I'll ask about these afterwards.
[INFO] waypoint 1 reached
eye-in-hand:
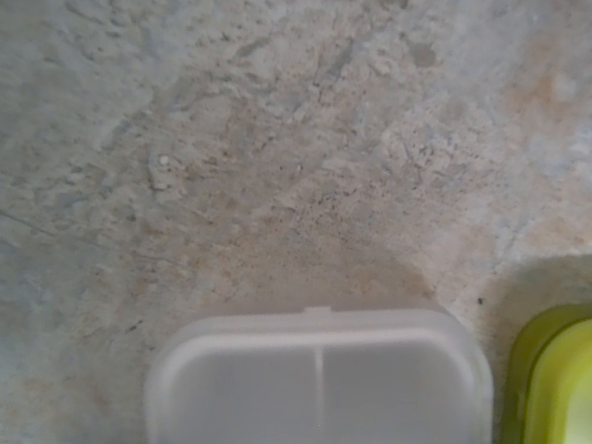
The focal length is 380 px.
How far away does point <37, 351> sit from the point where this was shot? 8.7 cm
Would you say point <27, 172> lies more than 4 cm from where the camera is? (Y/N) Y
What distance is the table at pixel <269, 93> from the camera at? 7.9 cm
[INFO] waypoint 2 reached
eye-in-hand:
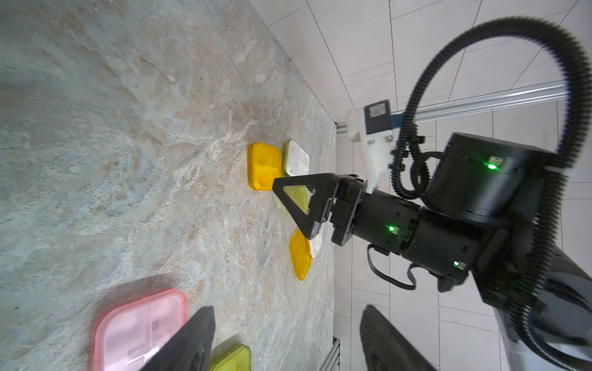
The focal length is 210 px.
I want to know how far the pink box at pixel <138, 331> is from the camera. 18.0 cm
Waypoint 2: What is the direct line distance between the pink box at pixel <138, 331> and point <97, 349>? 2.7 cm
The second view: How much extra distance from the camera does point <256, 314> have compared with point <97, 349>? 16.9 cm
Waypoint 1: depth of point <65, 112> 8.0 cm
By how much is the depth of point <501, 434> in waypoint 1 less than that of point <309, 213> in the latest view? 13.0 cm
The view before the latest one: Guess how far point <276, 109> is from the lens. 8.0 cm
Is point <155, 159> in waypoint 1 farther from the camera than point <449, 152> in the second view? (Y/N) N
